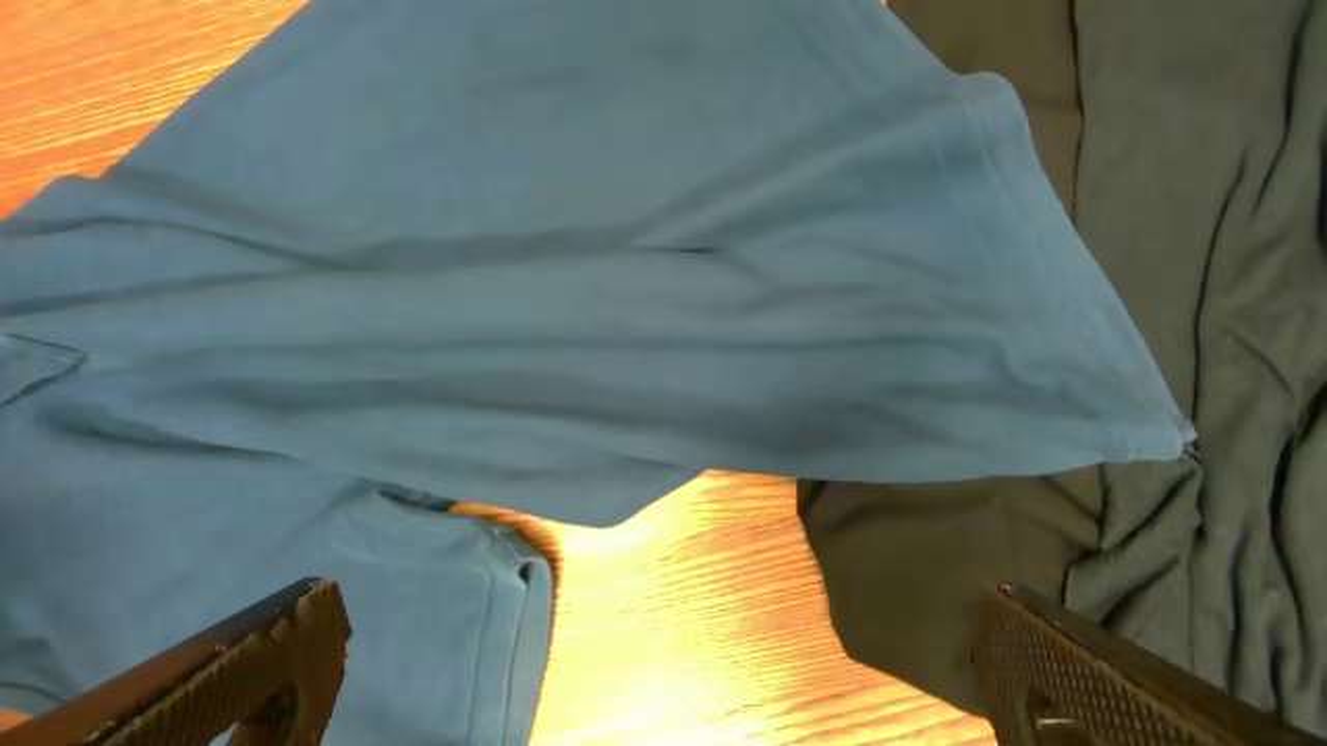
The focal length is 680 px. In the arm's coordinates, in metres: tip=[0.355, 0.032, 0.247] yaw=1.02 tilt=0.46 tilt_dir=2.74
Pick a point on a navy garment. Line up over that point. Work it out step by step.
Navy garment: at (531, 255)
Where the gripper would land: (696, 454)
Gap right in the image: about -0.088 m
Gap up in the image: about 0.102 m
Image right, in the arm's axes = (cos(yaw), sin(yaw)) = (cos(1.02), sin(1.02)) = (0.523, 0.852)
Image up, in the arm's axes = (-sin(yaw), cos(yaw)) = (-0.852, 0.523)
Move = gap right * image right + gap up * image up = -0.088 * (0.523, 0.852) + 0.102 * (-0.852, 0.523) = (-0.133, -0.022) m
Target = tip + move = (0.355, 0.032) + (-0.133, -0.022) = (0.222, 0.010) m
Length of the move = sqrt((-0.133)^2 + (-0.022)^2) = 0.135 m
Already lined up (within 0.02 m)? 0.135 >= 0.02, so no
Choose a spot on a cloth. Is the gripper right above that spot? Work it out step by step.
Cloth: at (1195, 577)
Where the gripper would land: (696, 454)
Gap right in the image: about 0.222 m
Gap up in the image: about -0.048 m
Image right, in the arm's axes = (cos(yaw), sin(yaw)) = (cos(1.02), sin(1.02)) = (0.523, 0.852)
Image up, in the arm's axes = (-sin(yaw), cos(yaw)) = (-0.852, 0.523)
Move = gap right * image right + gap up * image up = 0.222 * (0.523, 0.852) + (-0.048) * (-0.852, 0.523) = (0.157, 0.164) m
Target = tip + move = (0.355, 0.032) + (0.157, 0.164) = (0.512, 0.196) m
Length of the move = sqrt(0.157^2 + 0.164^2) = 0.227 m
Lined up (within 0.02 m)? 0.227 >= 0.02, so no
